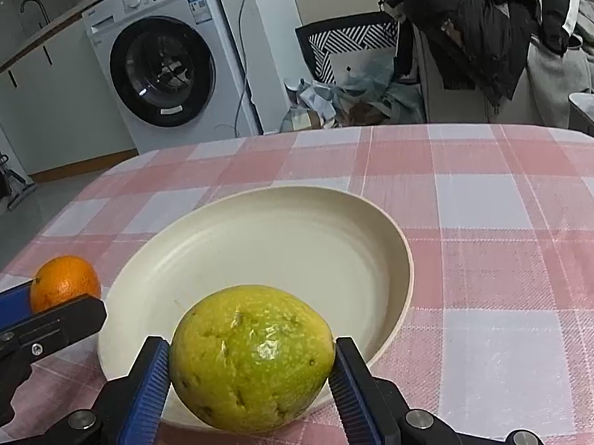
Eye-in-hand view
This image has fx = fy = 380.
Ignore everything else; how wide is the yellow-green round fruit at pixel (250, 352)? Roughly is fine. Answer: Approx. 5 cm
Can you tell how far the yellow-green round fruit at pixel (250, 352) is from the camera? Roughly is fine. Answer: Approx. 10 cm
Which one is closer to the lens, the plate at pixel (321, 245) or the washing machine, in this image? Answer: The plate
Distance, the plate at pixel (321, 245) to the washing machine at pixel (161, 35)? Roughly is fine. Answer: Approx. 143 cm
